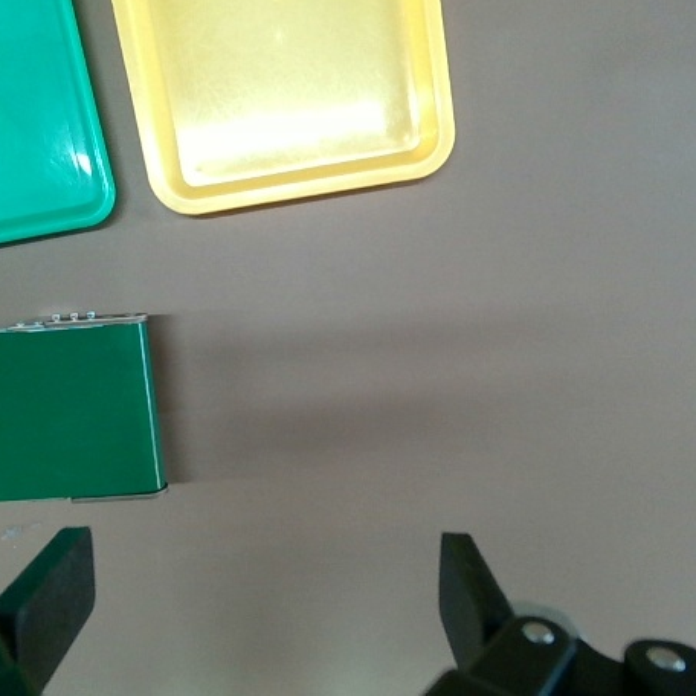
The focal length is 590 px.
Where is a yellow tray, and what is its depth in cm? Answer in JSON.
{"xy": [287, 81], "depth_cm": 51.1}
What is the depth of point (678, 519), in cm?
58.7
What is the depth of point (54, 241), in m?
0.54
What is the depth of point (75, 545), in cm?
13.8
